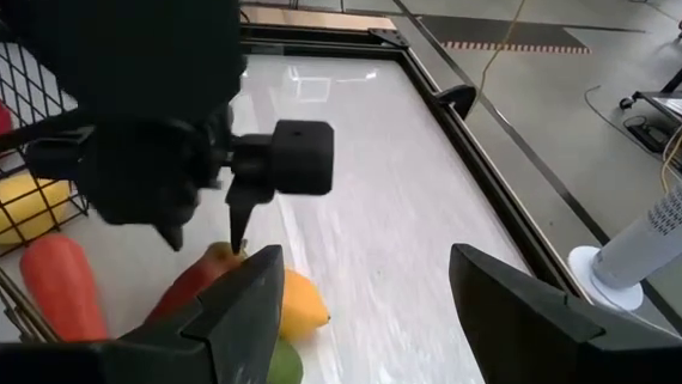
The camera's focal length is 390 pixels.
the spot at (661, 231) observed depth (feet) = 4
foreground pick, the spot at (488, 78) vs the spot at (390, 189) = spot at (390, 189)
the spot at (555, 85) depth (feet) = 9
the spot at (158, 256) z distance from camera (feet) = 1
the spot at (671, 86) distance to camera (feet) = 9
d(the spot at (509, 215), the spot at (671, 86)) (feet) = 10
